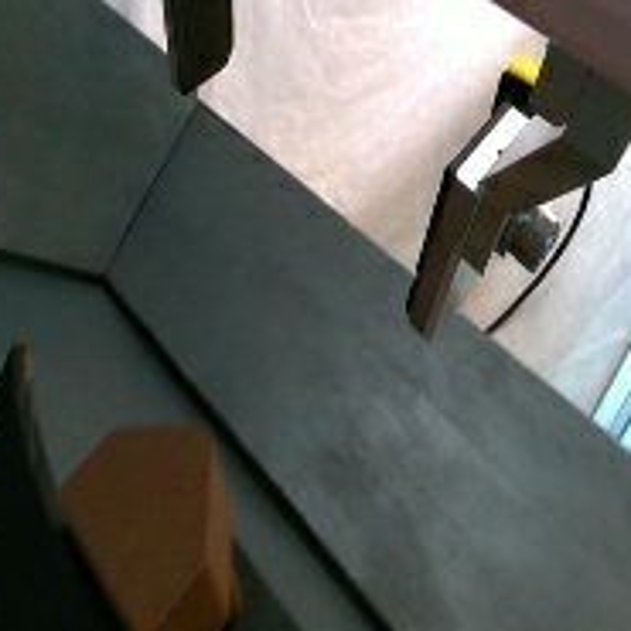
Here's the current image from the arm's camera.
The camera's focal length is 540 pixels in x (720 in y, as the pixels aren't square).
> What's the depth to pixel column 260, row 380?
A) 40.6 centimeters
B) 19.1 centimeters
A
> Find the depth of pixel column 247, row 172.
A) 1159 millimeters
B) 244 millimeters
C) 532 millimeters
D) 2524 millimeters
C
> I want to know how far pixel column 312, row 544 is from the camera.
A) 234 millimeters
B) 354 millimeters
B
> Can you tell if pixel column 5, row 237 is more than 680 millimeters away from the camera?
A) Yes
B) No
B
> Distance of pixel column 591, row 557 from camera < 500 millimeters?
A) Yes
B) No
A
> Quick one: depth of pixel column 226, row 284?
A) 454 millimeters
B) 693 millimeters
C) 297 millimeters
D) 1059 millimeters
A
